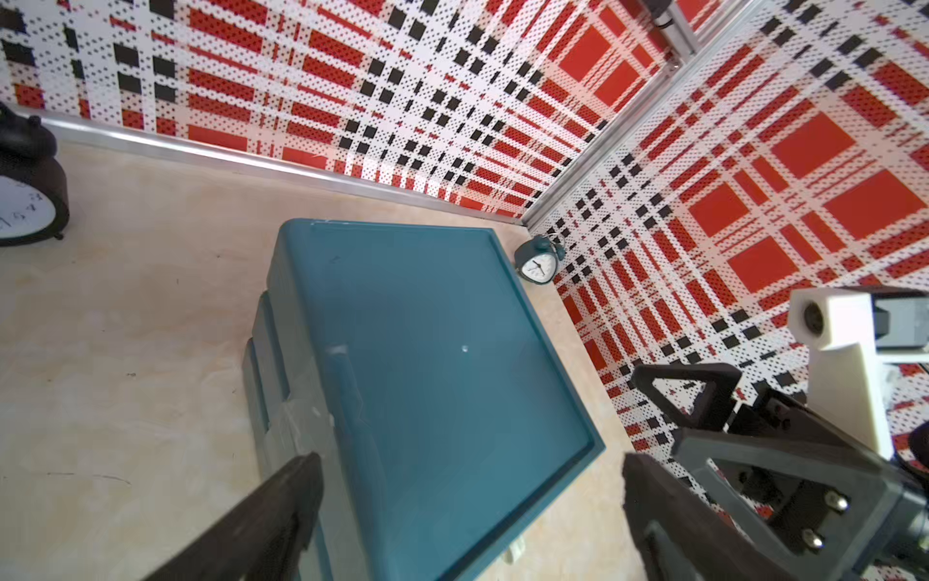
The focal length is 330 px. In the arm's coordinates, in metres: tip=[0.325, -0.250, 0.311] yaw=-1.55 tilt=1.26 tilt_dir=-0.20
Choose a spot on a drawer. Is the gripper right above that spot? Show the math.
Drawer: at (427, 352)
Going straight down, the gripper lands at: (369, 514)
Error right in the picture ≈ 0.021 m
Error up in the picture ≈ 0.083 m
Picture right, in the arm's axes = (cos(yaw), sin(yaw)) = (cos(-1.55), sin(-1.55)) = (0.021, -1.000)
Picture up, in the arm's axes = (-sin(yaw), cos(yaw)) = (1.000, 0.021)
Move = error right * picture right + error up * picture up = 0.021 * (0.021, -1.000) + 0.083 * (1.000, 0.021) = (0.083, -0.019) m
New position = tip + move = (0.325, -0.250) + (0.083, -0.019) = (0.408, -0.269) m
Length of the move = sqrt(0.083^2 + (-0.019)^2) = 0.085 m
Lined up (within 0.02 m)? 0.085 >= 0.02, so no
